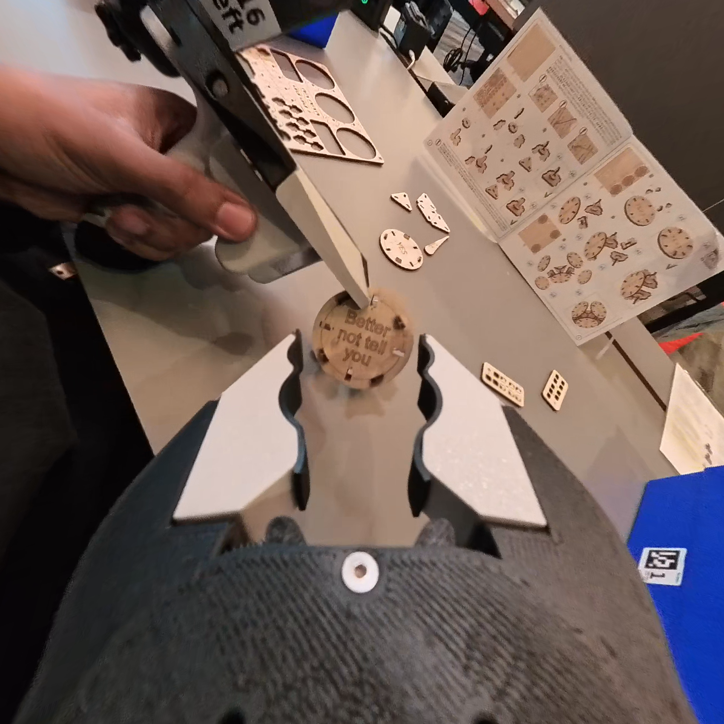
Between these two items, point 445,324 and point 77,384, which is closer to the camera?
point 77,384

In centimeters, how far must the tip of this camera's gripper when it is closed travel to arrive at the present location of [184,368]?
10.9

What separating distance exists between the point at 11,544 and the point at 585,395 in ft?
1.56

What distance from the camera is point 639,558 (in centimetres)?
26.3

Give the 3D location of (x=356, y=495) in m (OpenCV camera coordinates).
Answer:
(-0.003, 0.085, 0.192)

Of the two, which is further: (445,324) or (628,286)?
(628,286)

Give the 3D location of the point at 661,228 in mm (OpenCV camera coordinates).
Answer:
(345, -154, 350)

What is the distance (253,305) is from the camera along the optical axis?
8.52 inches

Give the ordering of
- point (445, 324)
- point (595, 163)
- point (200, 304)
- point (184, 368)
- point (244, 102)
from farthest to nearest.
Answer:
point (595, 163), point (445, 324), point (200, 304), point (184, 368), point (244, 102)

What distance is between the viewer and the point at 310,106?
0.36 metres

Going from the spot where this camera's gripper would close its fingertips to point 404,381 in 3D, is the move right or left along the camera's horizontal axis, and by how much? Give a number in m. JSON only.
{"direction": "right", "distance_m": 0.035}

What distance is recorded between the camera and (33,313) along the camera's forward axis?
5.02 inches

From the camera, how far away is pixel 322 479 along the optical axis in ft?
0.61

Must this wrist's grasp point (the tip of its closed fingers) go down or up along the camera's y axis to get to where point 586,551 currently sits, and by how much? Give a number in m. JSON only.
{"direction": "down", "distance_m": 0.050}

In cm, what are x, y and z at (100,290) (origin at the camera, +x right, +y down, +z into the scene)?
(-15.1, -4.1, 17.5)

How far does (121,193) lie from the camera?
0.489ft

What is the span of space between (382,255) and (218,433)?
10.43 inches

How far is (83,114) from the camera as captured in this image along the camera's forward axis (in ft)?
0.40

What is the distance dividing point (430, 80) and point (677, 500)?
2.577 feet

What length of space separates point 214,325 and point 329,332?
9.1cm

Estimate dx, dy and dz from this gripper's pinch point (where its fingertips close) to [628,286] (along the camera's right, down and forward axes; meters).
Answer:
(0.330, -0.079, 0.223)

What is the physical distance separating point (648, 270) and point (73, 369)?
1.781 ft

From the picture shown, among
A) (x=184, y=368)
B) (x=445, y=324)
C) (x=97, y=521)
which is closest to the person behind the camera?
(x=97, y=521)

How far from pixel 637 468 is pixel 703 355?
166.94 inches

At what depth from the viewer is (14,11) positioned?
0.750ft

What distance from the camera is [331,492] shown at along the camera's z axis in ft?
0.61

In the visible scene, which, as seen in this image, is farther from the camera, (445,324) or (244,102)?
(445,324)
